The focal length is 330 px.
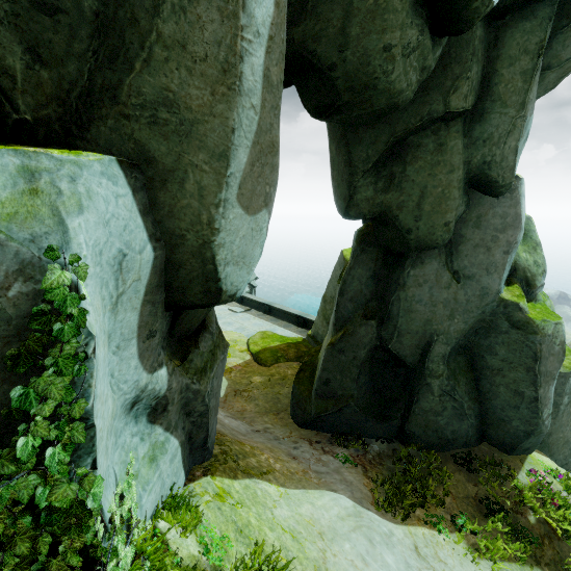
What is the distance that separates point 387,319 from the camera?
9.59 metres

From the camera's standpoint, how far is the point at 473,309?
9261mm

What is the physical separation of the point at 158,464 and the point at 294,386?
7.73m

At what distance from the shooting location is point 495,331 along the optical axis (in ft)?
30.6

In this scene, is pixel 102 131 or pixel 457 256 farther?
pixel 457 256

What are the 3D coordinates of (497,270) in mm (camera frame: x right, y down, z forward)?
(5671, -385, 9107)

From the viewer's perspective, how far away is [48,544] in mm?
2441

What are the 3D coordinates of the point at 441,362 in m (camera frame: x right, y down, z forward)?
(4.36, 2.16, 9.46)

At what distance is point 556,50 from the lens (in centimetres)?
795

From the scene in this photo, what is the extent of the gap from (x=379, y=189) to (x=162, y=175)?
6.32 m

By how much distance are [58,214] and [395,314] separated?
8.57 m

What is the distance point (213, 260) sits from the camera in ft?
12.8

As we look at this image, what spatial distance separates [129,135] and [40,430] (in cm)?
272

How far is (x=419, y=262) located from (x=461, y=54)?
4592mm

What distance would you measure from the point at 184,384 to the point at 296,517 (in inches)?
143

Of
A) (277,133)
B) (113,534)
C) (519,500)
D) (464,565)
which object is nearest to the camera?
(113,534)

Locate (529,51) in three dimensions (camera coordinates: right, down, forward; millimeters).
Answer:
(5244, -5030, 7370)

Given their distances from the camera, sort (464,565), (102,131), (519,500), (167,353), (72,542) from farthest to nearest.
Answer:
(519,500)
(464,565)
(167,353)
(102,131)
(72,542)

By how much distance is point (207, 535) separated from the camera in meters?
4.81

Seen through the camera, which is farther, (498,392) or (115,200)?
(498,392)

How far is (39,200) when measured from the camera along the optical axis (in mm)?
2284

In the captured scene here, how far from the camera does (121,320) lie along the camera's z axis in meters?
3.35

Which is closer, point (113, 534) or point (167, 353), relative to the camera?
point (113, 534)
